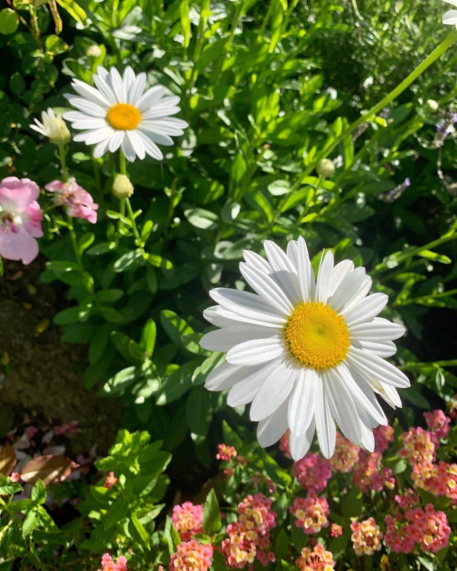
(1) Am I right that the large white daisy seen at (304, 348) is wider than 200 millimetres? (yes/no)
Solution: no
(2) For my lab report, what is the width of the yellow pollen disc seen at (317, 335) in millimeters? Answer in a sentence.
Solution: From the image, the width of the yellow pollen disc seen at (317, 335) is estimated at 25 millimetres.
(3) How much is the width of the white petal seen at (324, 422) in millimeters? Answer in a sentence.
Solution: A grasp on the white petal seen at (324, 422) requires a jaw opening of about 7 millimetres.
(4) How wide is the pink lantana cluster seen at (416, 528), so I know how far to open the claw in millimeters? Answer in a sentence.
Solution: For the pink lantana cluster seen at (416, 528), the width is 32 millimetres.
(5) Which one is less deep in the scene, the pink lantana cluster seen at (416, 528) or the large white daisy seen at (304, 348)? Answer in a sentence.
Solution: Comparing how far the pink lantana cluster seen at (416, 528) and the large white daisy seen at (304, 348) are from the camera, the nearer is the large white daisy.
